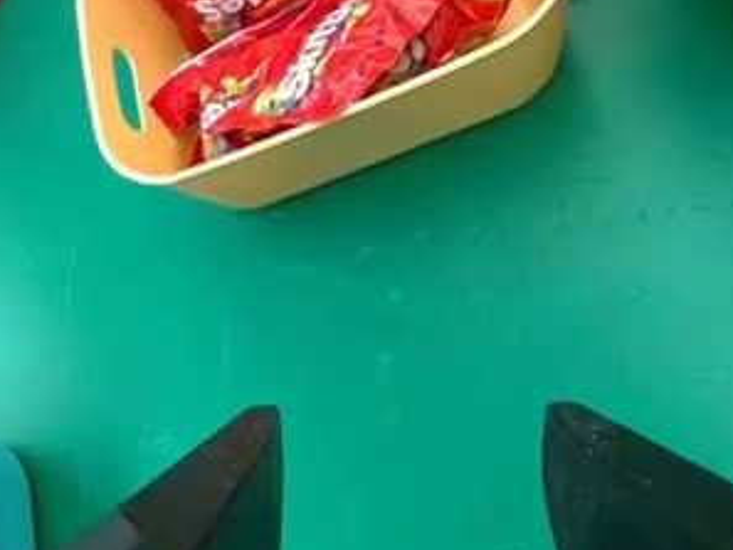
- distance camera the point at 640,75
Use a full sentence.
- The point at 640,75 has a depth from the camera of 26.4 cm.
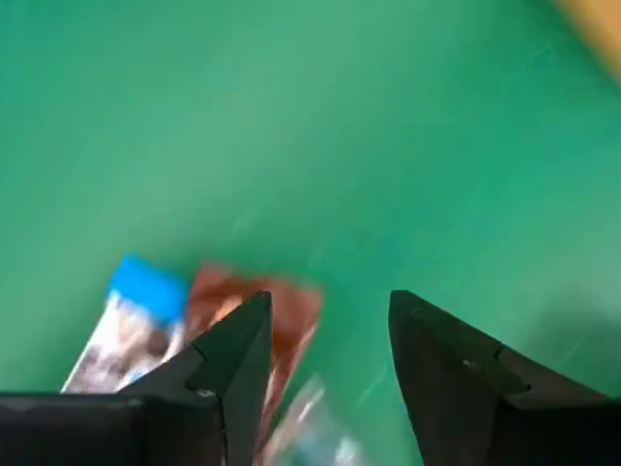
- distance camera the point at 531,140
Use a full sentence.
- The point at 531,140 has a depth from the camera of 20.8 cm.
